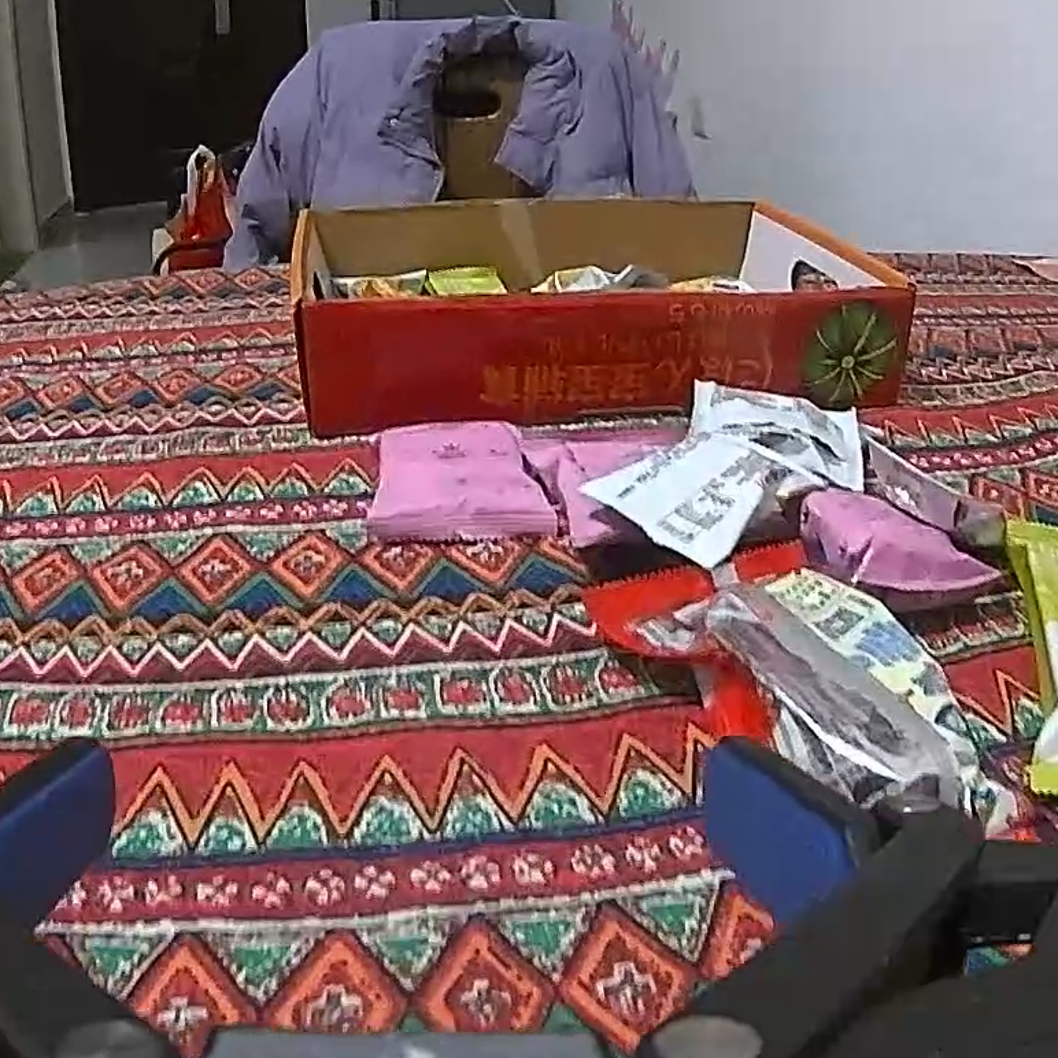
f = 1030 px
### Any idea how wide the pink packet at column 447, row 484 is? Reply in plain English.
Looks like 6.5 cm.

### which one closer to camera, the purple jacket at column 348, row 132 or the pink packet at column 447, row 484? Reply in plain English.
The pink packet is nearer.

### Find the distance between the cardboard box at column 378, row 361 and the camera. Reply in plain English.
About 48.5 cm.

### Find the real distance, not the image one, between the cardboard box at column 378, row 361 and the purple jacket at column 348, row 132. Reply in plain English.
About 93.6 cm.

